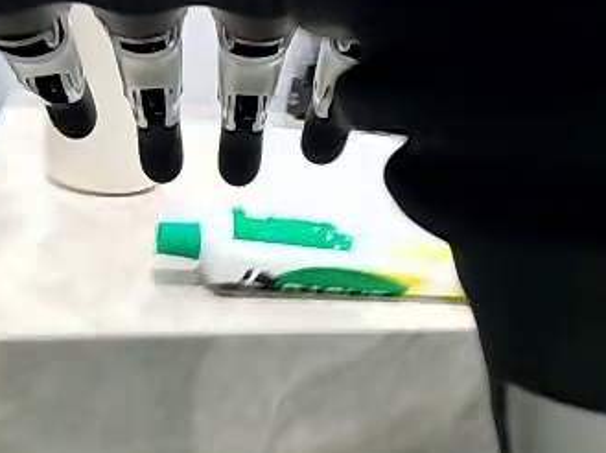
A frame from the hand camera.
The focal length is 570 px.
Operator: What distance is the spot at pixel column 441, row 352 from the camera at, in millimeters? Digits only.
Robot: 321
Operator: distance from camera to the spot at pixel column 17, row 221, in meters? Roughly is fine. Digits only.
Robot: 0.33
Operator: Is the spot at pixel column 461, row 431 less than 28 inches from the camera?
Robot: yep
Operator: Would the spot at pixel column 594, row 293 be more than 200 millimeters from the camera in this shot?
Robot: nope
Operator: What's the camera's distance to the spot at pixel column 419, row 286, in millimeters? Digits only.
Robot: 314
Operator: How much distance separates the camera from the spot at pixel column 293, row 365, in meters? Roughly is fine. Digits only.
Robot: 0.29
